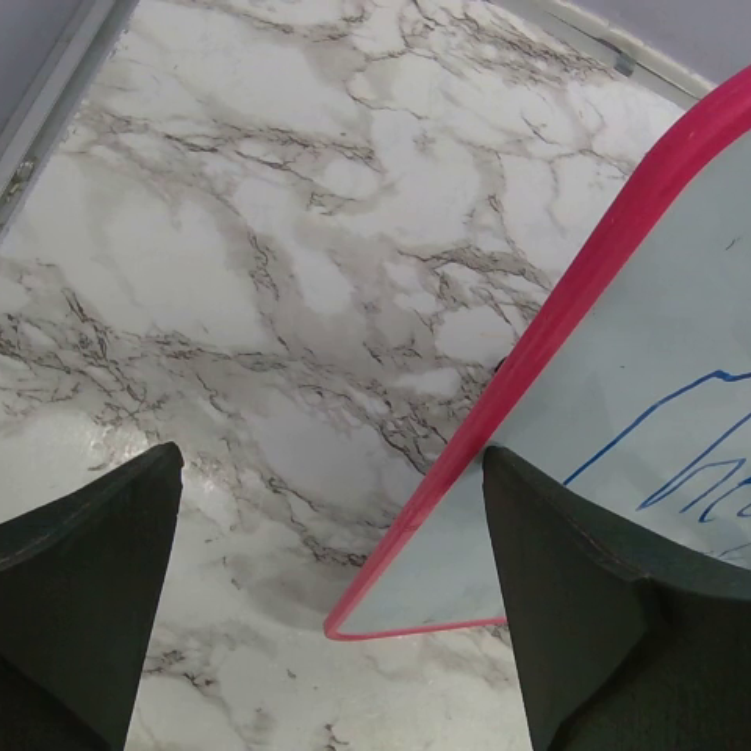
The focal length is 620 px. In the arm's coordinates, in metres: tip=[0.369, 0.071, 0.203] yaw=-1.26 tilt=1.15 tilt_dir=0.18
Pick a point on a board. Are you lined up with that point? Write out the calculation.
Board: pixel (675, 382)
Where the gripper would land, going straight down: (246, 505)
Offset right in the image ≈ 0.068 m
Offset up in the image ≈ 0.014 m
Image right, in the arm's axes = (cos(yaw), sin(yaw)) = (cos(-1.26), sin(-1.26)) = (0.306, -0.952)
Image up, in the arm's axes = (-sin(yaw), cos(yaw)) = (0.952, 0.306)
Move = offset right * image right + offset up * image up = 0.068 * (0.306, -0.952) + 0.014 * (0.952, 0.306) = (0.034, -0.060) m
Target = tip + move = (0.369, 0.071) + (0.034, -0.060) = (0.403, 0.011) m
Length of the move = sqrt(0.034^2 + (-0.060)^2) = 0.069 m
Lined up (within 0.02 m)? 0.069 >= 0.02, so no
